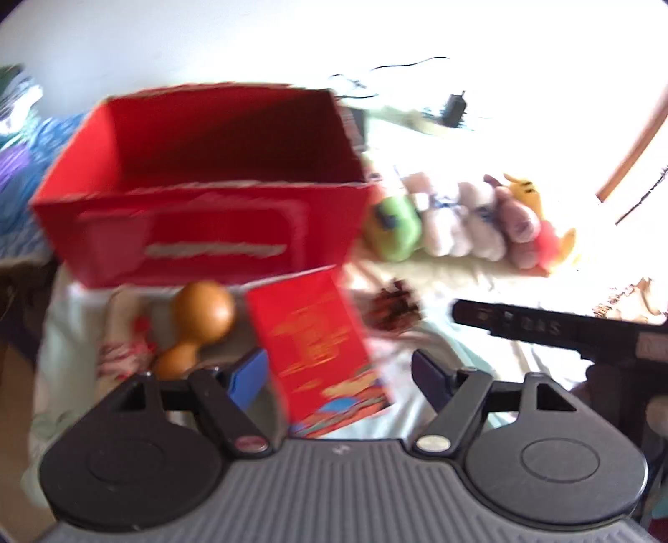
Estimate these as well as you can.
Looking at the point at (476, 181) and the point at (398, 319), the camera sits closer to the point at (398, 319).
Between the point at (227, 167) and the point at (479, 392), the more distant from the lens is the point at (227, 167).
The point at (454, 365) is at a depth of 296 mm.
The distance from the camera to the point at (549, 135) is 804 mm.
The picture puts the point at (474, 395) at a depth of 80 mm.
The direct distance between the point at (479, 392) and the point at (474, 395) works out to 3 mm.
